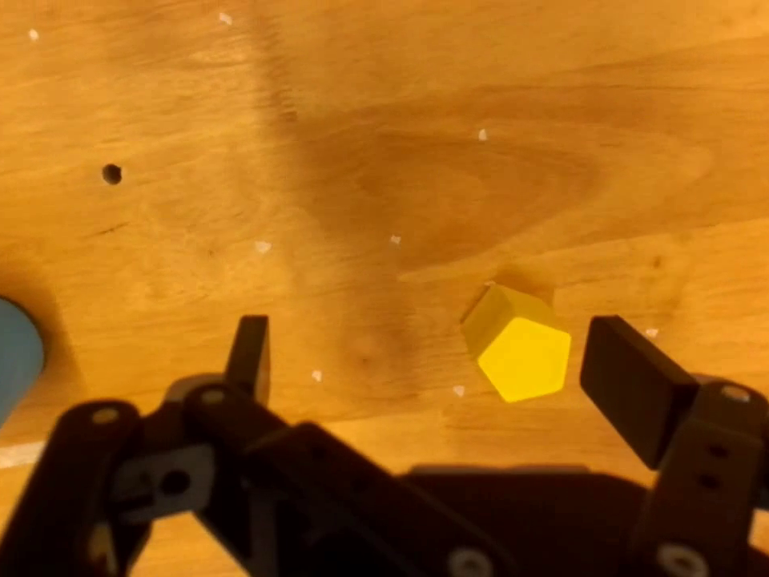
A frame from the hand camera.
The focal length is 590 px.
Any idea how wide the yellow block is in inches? 1.5 inches
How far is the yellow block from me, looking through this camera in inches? 9.6 inches
